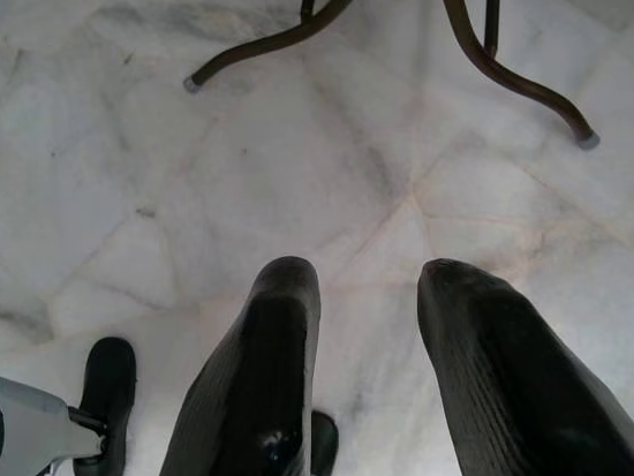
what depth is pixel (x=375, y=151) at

75.9 centimetres.

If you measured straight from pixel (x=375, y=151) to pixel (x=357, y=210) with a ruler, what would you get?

10.4 centimetres.

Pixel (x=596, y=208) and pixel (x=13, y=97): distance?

99.7 centimetres.

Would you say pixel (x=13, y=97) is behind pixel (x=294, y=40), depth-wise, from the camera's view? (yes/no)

Yes.

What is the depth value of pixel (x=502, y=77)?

64.3 centimetres.

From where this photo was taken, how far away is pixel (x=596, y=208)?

73.5 centimetres.

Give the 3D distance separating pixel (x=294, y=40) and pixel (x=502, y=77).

29.0 centimetres.

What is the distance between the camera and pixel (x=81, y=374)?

67.9 centimetres.

